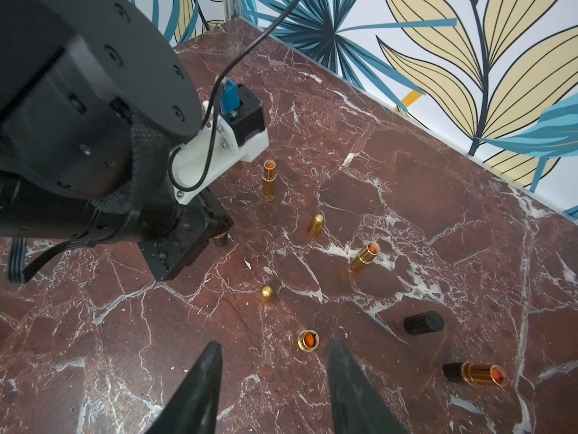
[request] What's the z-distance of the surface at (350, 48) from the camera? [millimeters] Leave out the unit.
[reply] 522
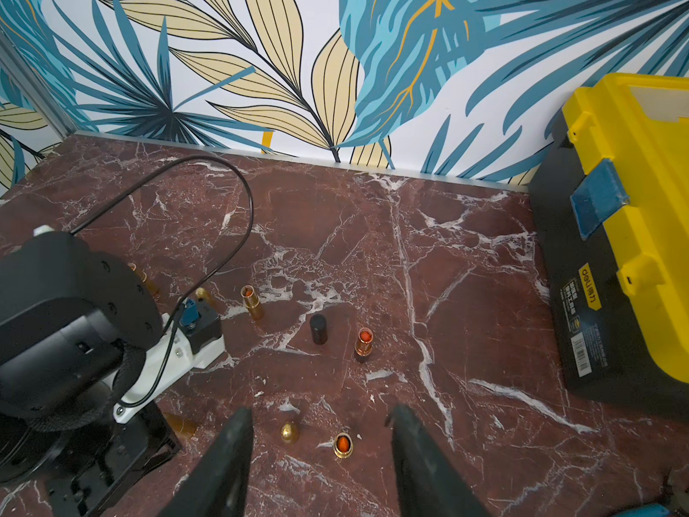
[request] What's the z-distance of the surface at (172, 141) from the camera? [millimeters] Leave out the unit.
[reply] 632
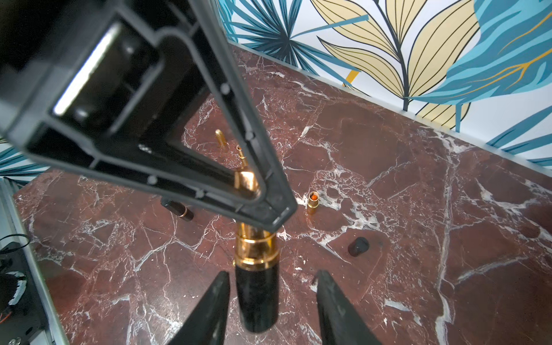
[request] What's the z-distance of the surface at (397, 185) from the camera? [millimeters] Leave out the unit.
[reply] 370
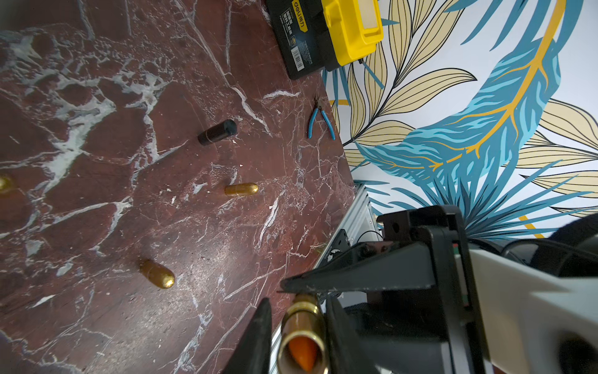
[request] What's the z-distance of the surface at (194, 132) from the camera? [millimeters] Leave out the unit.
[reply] 319
